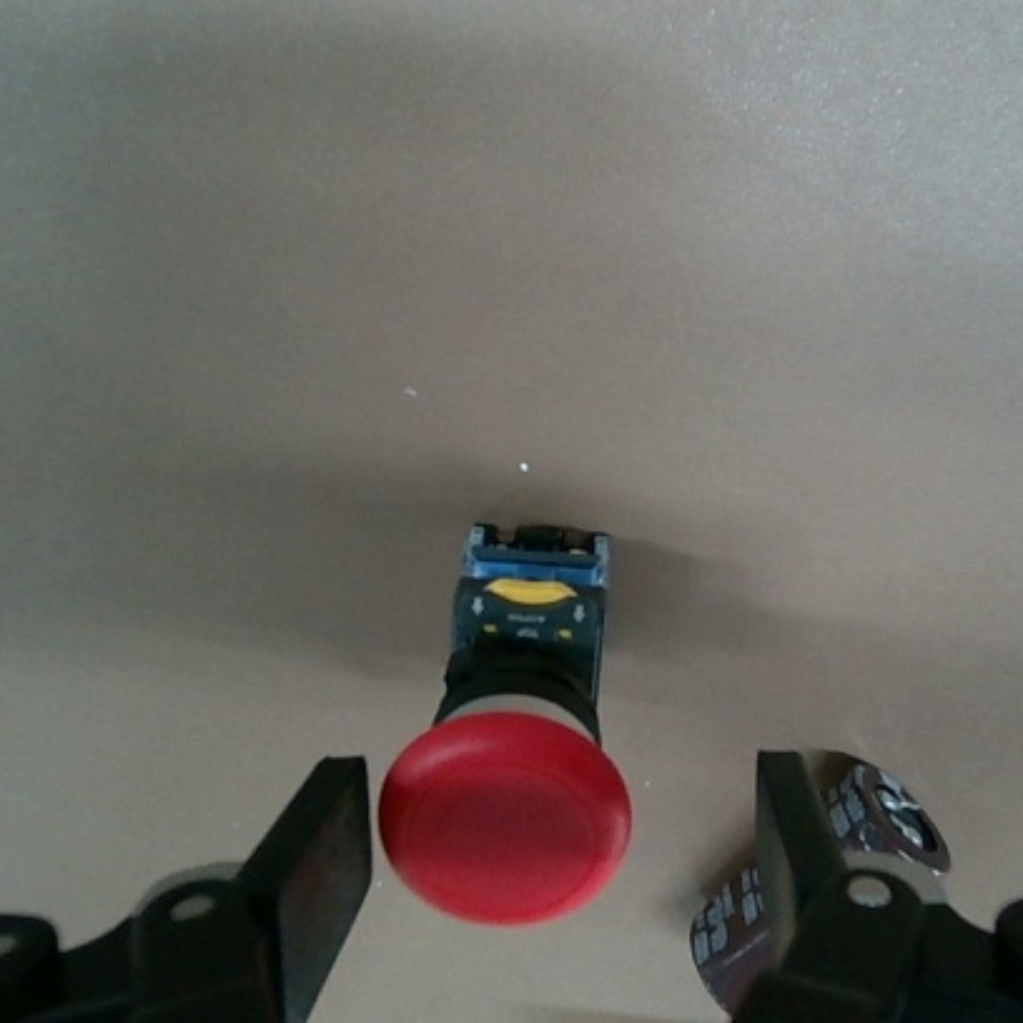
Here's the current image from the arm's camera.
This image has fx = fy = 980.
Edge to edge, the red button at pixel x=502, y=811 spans 0.038 m.
